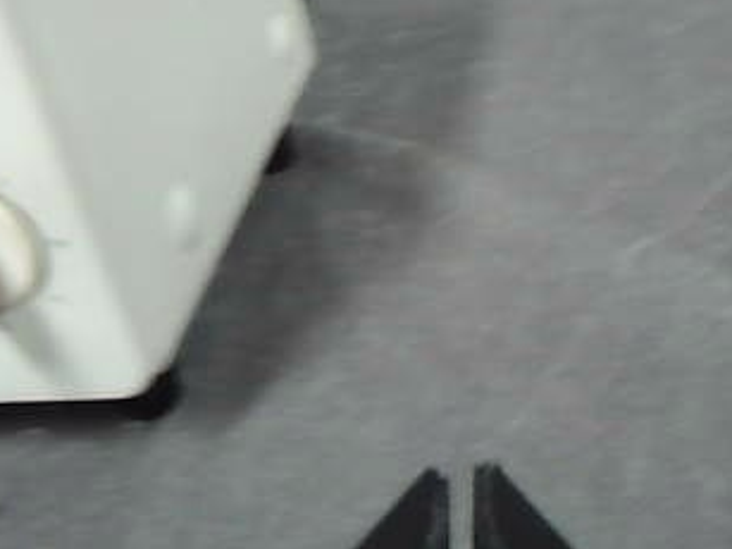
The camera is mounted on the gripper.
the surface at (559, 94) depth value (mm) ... 451
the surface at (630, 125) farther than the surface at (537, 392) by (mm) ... 116
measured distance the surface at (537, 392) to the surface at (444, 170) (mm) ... 134
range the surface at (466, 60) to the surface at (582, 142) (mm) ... 99
